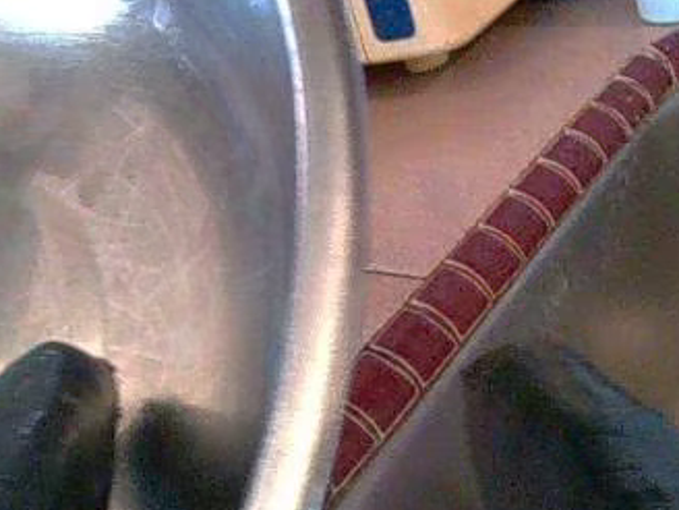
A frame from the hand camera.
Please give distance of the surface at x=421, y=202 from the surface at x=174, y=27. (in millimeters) 168
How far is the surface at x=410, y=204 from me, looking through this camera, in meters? 0.283
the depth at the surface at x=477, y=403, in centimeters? 10.1
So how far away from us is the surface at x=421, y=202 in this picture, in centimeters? 28.1
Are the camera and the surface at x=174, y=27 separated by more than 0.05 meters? yes
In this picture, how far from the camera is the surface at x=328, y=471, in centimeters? 6.5
